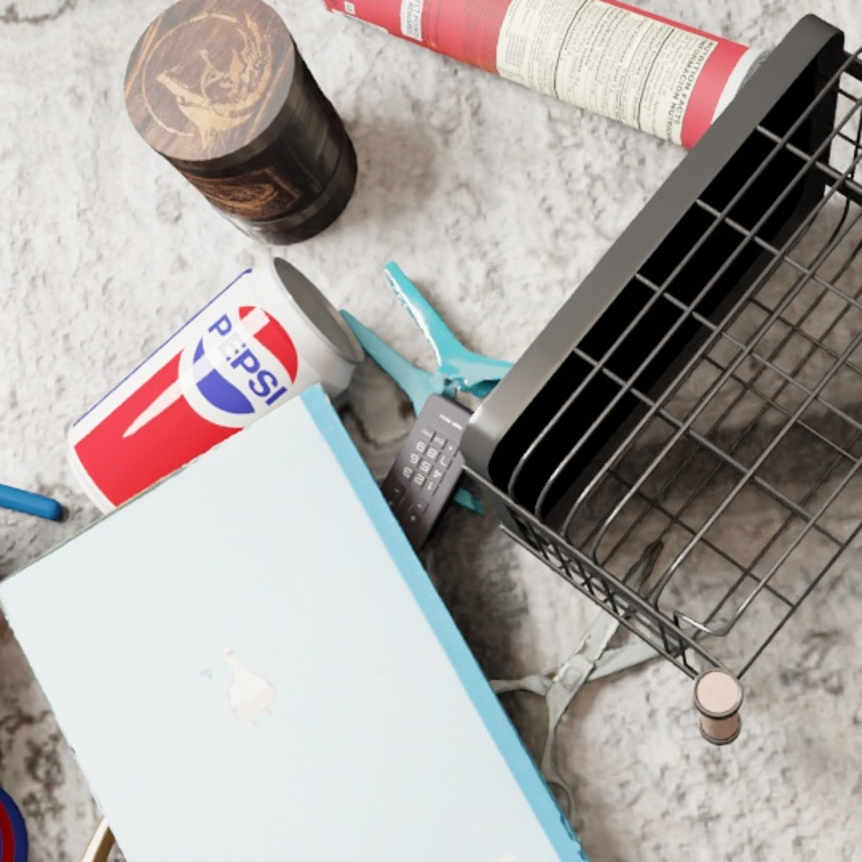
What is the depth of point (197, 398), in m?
0.642
